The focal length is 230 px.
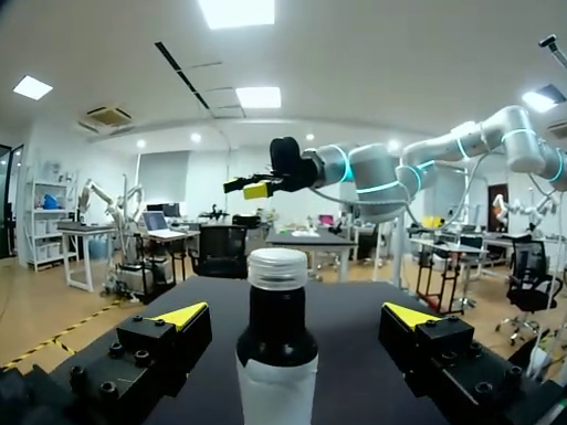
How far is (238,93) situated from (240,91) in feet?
0.20

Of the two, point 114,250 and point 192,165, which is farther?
point 192,165

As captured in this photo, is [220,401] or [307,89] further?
[307,89]

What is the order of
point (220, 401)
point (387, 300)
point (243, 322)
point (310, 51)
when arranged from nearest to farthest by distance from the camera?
point (220, 401)
point (243, 322)
point (387, 300)
point (310, 51)

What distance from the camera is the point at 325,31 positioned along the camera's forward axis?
147.5cm

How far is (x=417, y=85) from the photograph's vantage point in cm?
204.5

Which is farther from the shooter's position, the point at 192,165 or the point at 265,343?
the point at 192,165

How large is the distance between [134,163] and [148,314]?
5561 mm

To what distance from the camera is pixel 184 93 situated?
2.48 m

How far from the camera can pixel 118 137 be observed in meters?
3.37

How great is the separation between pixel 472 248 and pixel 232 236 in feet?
8.25

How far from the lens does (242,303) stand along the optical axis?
0.55m

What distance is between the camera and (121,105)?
2471mm

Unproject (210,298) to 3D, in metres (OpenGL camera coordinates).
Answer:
(-0.192, -0.225, -0.564)

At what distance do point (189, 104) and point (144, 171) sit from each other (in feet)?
8.45

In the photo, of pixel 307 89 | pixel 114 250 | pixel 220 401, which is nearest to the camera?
pixel 220 401

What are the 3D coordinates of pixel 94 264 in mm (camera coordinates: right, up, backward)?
(-3306, -877, -3026)

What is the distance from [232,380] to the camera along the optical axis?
25.5 centimetres

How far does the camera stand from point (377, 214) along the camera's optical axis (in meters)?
0.47

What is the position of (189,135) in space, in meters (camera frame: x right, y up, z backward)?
(-1.645, 1.356, -3.714)

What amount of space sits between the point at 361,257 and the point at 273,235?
3.06m

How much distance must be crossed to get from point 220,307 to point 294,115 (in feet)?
10.47

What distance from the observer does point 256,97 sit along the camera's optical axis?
2671 millimetres
